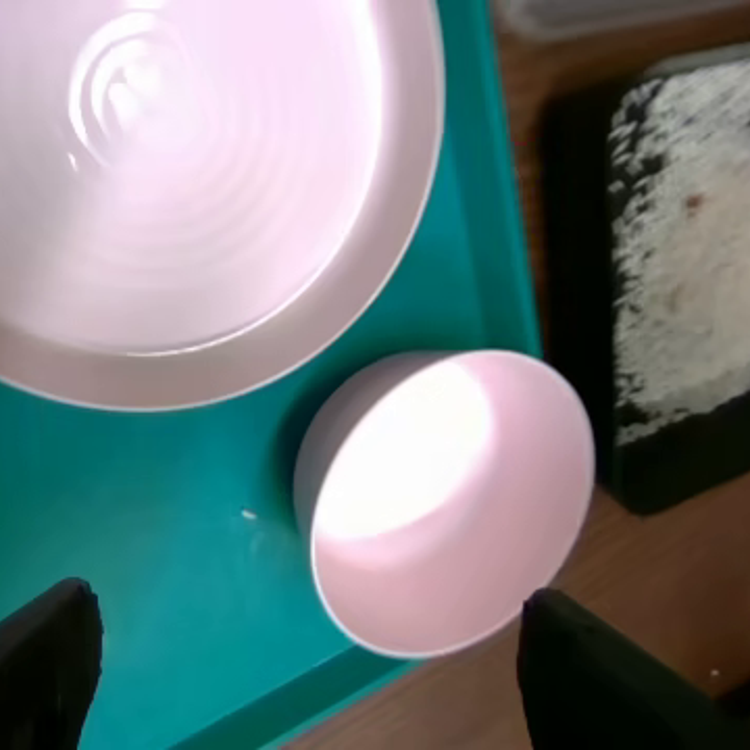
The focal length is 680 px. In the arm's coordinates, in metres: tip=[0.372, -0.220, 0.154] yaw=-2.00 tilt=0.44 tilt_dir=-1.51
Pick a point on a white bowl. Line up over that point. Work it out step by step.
White bowl: pixel (442, 492)
Where the gripper would land: (143, 376)
Error right in the image: about 0.128 m
Error up in the image: about -0.067 m
Image right, in the arm's axes = (cos(yaw), sin(yaw)) = (cos(-2.00), sin(-2.00)) = (-0.416, -0.909)
Image up, in the arm's axes = (-sin(yaw), cos(yaw)) = (0.909, -0.416)
Move = error right * image right + error up * image up = 0.128 * (-0.416, -0.909) + (-0.067) * (0.909, -0.416) = (-0.114, -0.088) m
New position = tip + move = (0.372, -0.220) + (-0.114, -0.088) = (0.258, -0.308) m
Distance to move = sqrt((-0.114)^2 + (-0.088)^2) = 0.144 m
Already lined up (within 0.02 m)? 0.144 >= 0.02, so no
